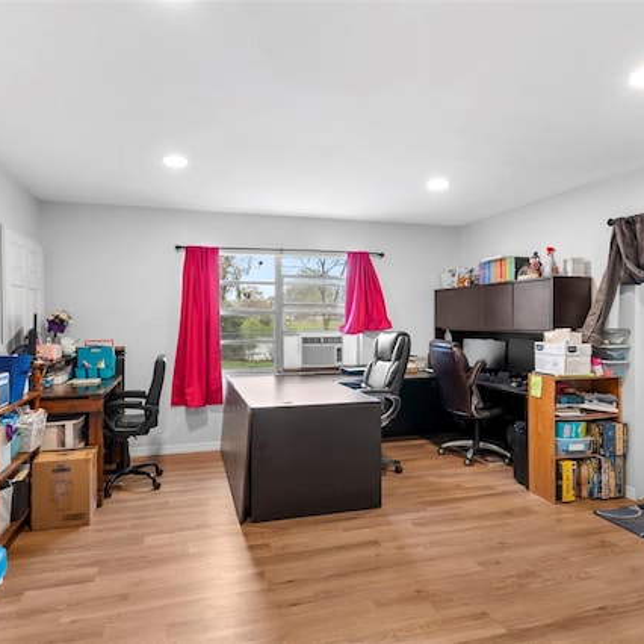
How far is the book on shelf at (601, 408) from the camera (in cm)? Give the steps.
Edge pixels: (581, 404), (618, 409)
True size ~ 28.2 cm
Apparent size = sqrt((618 - 581)**2 + (409 - 404)**2) = 37 px
Focal length ~ 470 px
Depth = focal length * true size / apparent size = 470 * 28.2 / 37 = 358.2 cm
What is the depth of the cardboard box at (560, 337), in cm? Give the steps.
Edge pixels: (543, 333), (582, 338)
True size ~ 28.9 cm
Apparent size = sqrt((582 - 543)**2 + (338 - 333)**2) = 39 px
Depth = focal length * true size / apparent size = 470 * 28.9 / 39 = 348.3 cm
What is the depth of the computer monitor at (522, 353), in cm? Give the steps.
Edge pixels: (520, 337), (520, 374)
True size ~ 35.1 cm
Apparent size = 374 - 337 = 37 px
Depth = focal length * true size / apparent size = 470 * 35.1 / 37 = 445.9 cm
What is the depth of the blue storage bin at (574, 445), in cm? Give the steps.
Edge pixels: (555, 447), (590, 446)
True size ~ 25.6 cm
Apparent size = sqrt((590 - 555)**2 + (447 - 446)**2) = 35 px
Depth = focal length * true size / apparent size = 470 * 25.6 / 35 = 343.8 cm
